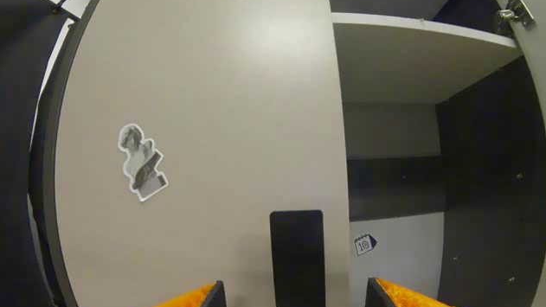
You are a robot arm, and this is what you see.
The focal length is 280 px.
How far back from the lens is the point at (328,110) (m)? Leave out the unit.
0.193
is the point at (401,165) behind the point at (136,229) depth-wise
yes
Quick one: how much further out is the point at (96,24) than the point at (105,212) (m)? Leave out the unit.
0.029
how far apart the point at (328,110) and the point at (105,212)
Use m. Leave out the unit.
0.194
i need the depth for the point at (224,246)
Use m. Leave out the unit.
0.182
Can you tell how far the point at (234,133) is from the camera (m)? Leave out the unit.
0.193
